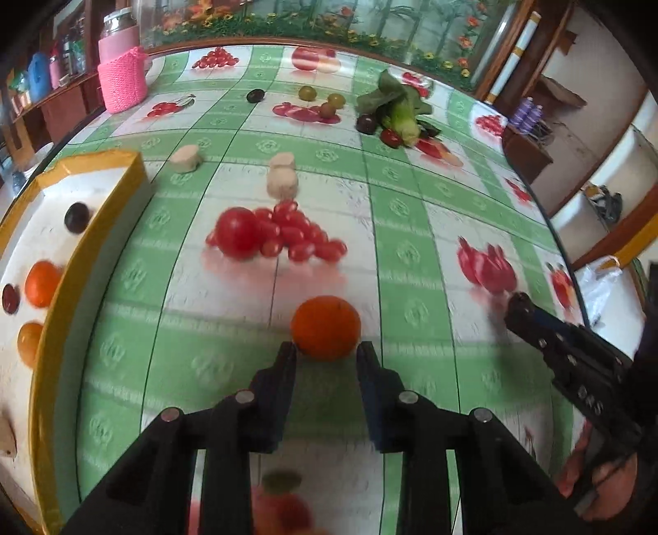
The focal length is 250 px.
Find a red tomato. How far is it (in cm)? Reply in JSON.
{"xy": [239, 233], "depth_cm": 13.8}
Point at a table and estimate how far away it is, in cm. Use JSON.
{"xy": [411, 231], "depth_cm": 19.9}
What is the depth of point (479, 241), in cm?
22.0
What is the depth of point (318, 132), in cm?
24.7
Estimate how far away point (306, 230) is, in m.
0.17
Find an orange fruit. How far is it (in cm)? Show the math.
Location: (326, 327)
Opposite edges: (290, 328), (361, 328)
Span in pixels = 361 - 290 = 71 px
Physical span ≈ 3.4 cm
Depth = focal length * physical span / span in pixels = 250 * 3.4 / 71 = 12.0 cm
